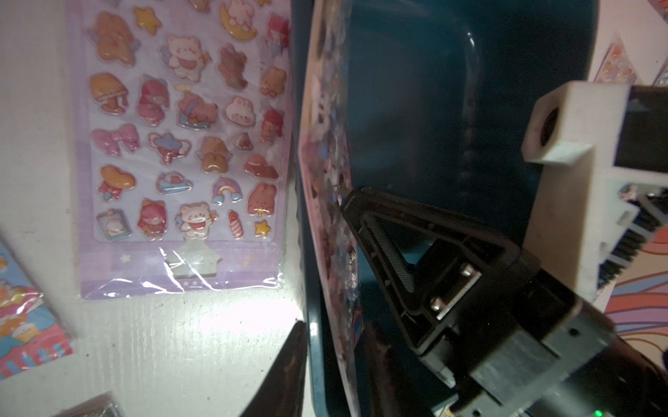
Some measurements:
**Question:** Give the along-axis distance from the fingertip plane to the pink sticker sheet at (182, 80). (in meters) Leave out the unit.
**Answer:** 0.064

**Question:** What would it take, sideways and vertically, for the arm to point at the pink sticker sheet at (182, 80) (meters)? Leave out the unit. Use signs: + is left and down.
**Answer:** +0.074, -0.088

